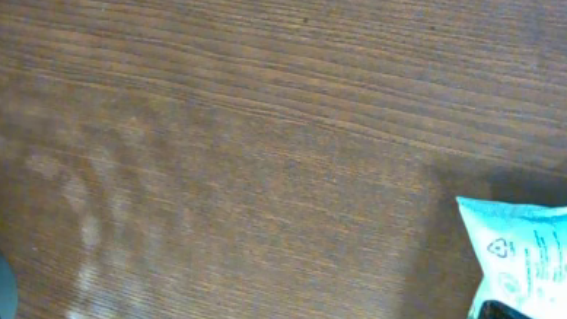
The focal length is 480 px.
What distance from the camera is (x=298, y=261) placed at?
0.272 m

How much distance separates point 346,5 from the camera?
26.7cm

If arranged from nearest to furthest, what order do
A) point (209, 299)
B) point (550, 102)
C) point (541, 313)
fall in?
point (541, 313), point (550, 102), point (209, 299)

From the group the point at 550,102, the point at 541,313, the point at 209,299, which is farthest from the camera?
the point at 209,299

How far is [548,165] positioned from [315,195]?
0.395ft

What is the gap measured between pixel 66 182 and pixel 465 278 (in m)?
0.242

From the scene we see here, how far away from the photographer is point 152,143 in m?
0.283

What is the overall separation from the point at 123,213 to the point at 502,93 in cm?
22.5

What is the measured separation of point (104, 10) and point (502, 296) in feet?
0.883

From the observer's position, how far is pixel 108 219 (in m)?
0.287

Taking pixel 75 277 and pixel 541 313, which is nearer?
pixel 541 313

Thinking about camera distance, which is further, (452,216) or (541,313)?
(452,216)

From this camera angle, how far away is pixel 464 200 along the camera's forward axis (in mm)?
243

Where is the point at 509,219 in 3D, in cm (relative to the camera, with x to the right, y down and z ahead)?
(10.6, 2.8, 23.2)

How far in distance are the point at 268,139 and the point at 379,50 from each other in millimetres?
78

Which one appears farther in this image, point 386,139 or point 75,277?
point 75,277

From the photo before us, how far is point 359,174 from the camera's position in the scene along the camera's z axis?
0.876ft

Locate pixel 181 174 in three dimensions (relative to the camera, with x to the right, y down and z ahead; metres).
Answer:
(-0.062, 0.009, 0.281)

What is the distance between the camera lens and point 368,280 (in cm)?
26.7

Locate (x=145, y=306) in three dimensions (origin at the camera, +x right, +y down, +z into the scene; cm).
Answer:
(-8.6, 9.1, 28.4)

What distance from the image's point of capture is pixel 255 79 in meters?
0.274

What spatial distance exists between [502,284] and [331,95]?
0.126 meters

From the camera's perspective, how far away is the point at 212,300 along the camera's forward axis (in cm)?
27.9
